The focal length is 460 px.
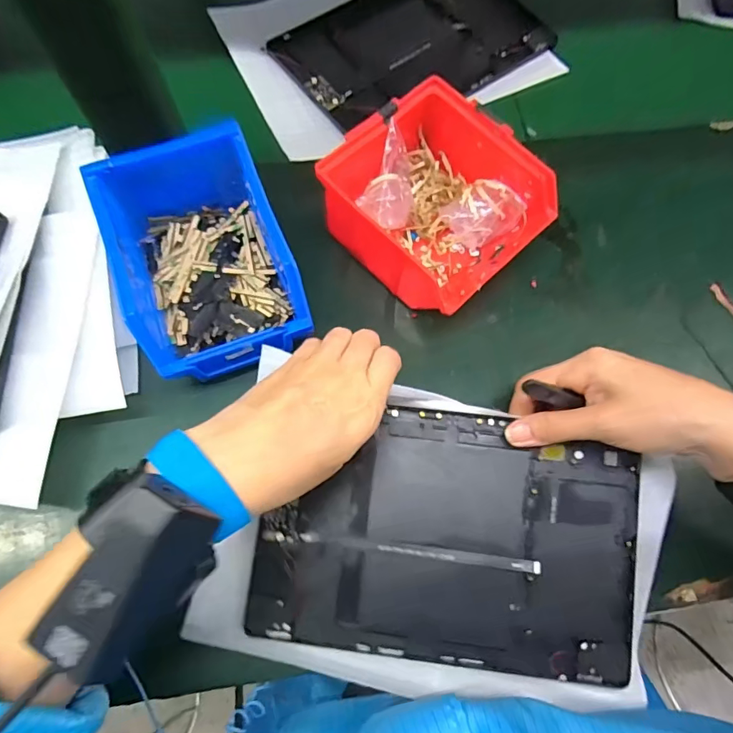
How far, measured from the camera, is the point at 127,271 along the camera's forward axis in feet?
0.985

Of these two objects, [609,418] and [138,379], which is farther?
[138,379]

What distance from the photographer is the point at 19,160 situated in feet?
1.133

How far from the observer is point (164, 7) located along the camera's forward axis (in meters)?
0.858

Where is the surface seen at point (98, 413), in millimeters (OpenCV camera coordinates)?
(-176, 33, 304)

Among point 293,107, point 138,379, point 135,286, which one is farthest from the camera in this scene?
point 293,107

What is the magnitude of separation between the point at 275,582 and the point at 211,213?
276 mm

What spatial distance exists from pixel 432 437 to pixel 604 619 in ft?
0.498

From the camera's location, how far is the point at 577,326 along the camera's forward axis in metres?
0.359

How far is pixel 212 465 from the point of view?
20.3cm

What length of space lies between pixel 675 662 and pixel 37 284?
1.228 metres

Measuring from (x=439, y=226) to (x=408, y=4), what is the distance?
271 mm

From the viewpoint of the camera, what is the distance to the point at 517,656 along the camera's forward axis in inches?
10.26

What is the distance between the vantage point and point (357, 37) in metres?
0.480

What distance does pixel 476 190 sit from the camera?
35.8 centimetres

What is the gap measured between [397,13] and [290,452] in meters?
0.474

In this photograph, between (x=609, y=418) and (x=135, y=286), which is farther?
(x=135, y=286)

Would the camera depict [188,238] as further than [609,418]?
Yes

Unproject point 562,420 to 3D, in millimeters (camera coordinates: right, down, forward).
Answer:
(118, 34, 272)

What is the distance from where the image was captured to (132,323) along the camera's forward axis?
28.0cm

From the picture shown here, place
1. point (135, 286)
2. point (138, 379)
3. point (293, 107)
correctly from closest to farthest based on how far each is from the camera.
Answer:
point (135, 286) < point (138, 379) < point (293, 107)

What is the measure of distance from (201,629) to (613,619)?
10.03 inches

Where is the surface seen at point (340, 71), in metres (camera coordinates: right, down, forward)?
(-0.023, -0.266, 0.460)
